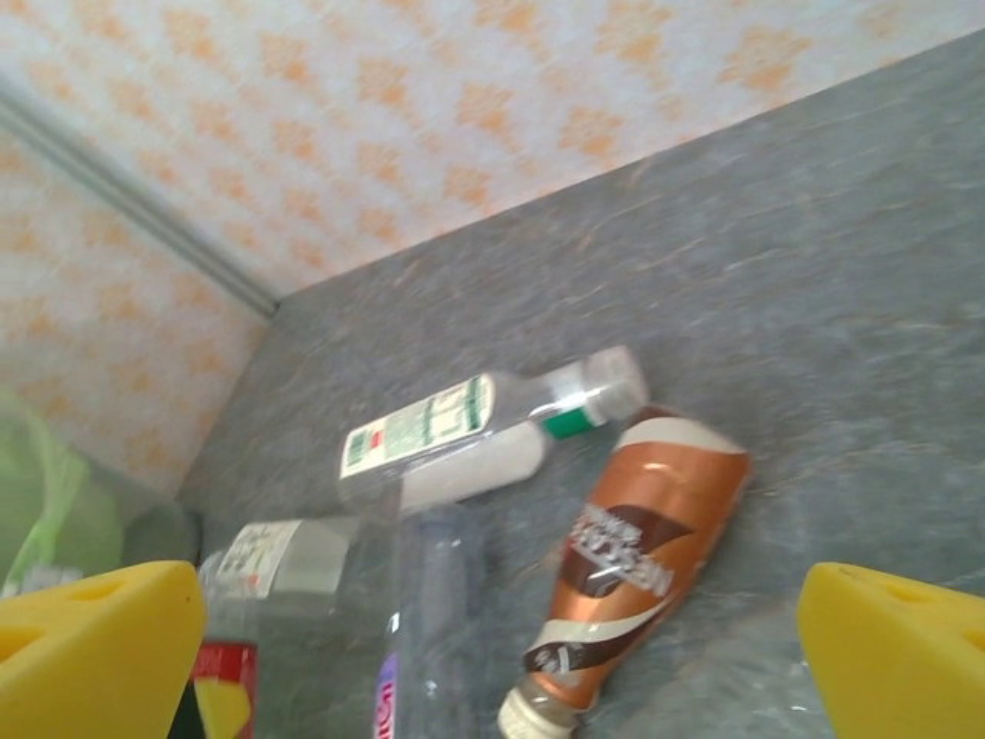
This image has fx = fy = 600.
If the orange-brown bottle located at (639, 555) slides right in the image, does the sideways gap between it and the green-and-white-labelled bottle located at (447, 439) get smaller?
no
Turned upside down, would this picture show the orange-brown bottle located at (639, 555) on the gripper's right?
no
